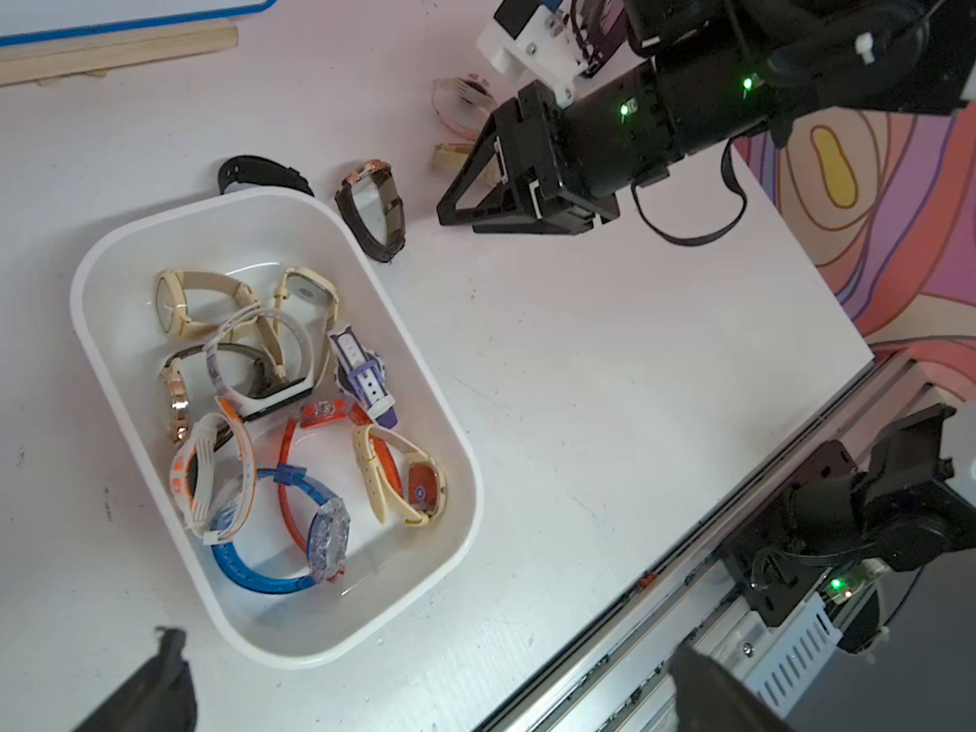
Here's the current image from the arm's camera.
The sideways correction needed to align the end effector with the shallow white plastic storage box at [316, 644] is 0.055 m left.
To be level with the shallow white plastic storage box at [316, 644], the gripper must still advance 0.132 m.
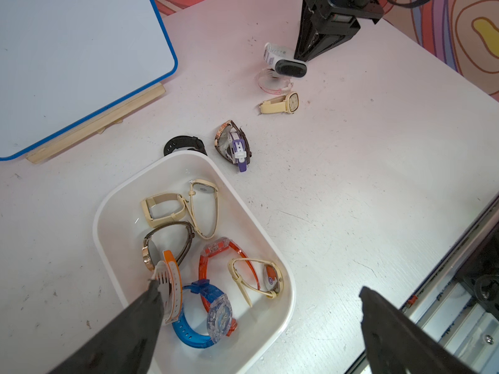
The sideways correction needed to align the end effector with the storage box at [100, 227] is 0.190 m left.
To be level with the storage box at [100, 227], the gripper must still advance 0.141 m.
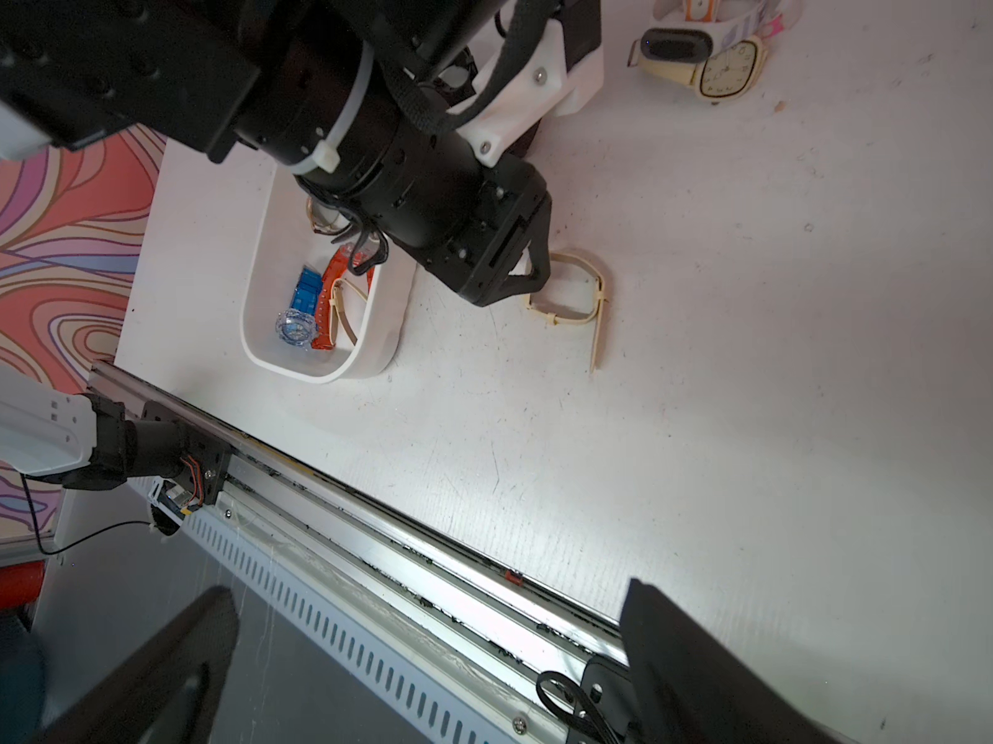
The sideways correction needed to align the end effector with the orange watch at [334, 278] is 0.107 m left.
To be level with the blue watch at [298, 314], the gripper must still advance 0.314 m.
